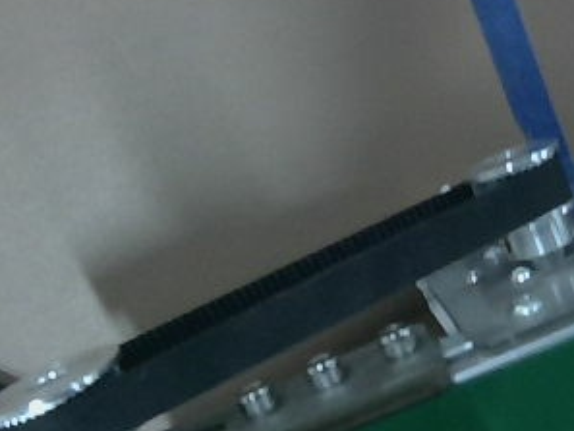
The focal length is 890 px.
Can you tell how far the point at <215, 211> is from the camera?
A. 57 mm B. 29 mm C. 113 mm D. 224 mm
D.
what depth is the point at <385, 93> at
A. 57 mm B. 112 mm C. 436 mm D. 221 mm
D.
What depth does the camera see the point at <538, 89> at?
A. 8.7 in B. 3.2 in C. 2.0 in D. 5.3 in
A.
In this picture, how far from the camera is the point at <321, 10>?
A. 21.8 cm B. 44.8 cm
A.
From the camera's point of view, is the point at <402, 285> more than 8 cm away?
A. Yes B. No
A.
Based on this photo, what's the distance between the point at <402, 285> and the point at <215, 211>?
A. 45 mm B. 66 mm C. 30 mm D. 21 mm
B.
